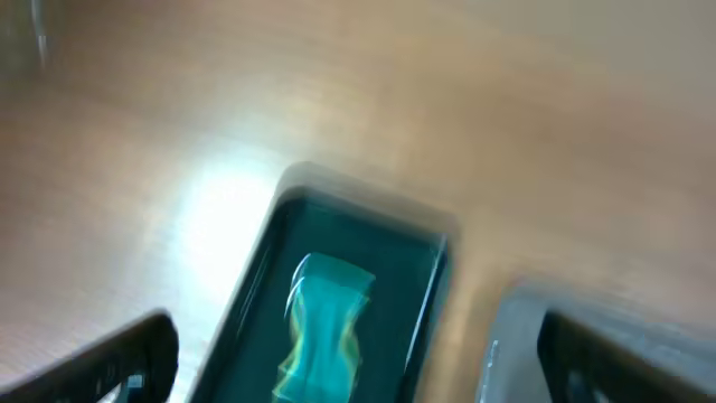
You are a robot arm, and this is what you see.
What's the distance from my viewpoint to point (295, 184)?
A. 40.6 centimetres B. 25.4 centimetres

A.

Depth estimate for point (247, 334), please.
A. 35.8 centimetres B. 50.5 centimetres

A.

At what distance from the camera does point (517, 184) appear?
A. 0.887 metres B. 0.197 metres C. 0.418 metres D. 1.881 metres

C.

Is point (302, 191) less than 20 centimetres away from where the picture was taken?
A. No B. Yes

A.

